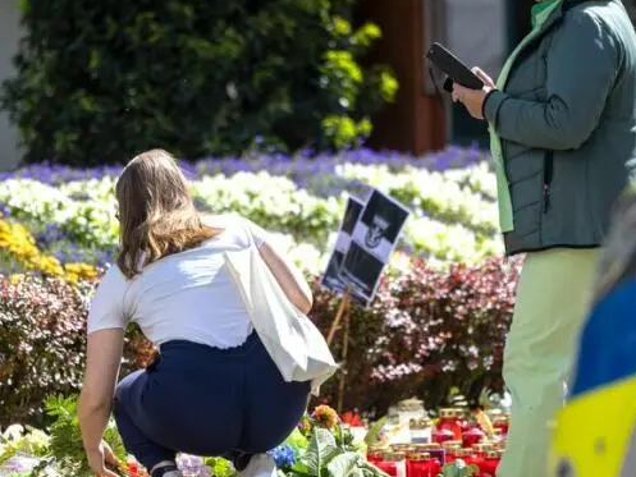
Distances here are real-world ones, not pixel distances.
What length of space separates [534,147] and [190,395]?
1566 mm

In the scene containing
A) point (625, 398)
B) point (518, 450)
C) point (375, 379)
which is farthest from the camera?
point (375, 379)

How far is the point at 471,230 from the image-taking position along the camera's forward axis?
2765 cm

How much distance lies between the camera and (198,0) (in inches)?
1253

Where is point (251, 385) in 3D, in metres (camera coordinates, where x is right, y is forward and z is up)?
(-0.21, 14.78, -0.47)

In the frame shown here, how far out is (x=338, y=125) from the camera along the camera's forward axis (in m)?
32.2

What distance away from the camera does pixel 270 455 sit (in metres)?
15.4

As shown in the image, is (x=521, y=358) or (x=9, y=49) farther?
(x=9, y=49)

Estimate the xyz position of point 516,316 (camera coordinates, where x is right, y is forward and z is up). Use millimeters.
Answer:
(584, 13609, -230)

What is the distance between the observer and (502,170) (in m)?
14.1

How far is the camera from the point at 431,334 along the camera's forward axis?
70.3 ft

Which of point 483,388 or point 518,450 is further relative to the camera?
point 483,388

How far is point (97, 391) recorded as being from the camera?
14566 millimetres

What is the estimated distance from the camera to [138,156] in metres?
15.0

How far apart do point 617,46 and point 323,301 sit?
22.8 ft

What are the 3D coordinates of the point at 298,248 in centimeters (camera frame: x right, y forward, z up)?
(-10, 2378, -5)

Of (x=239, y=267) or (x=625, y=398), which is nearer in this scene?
(x=625, y=398)

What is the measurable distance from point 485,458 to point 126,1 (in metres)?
14.4

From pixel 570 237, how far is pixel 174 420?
1.79 meters

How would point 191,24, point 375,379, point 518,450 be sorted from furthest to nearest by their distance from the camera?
1. point 191,24
2. point 375,379
3. point 518,450

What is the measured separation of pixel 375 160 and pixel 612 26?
16.8 metres

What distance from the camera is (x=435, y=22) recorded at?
34.1 meters

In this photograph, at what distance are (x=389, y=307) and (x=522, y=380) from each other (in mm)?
7584
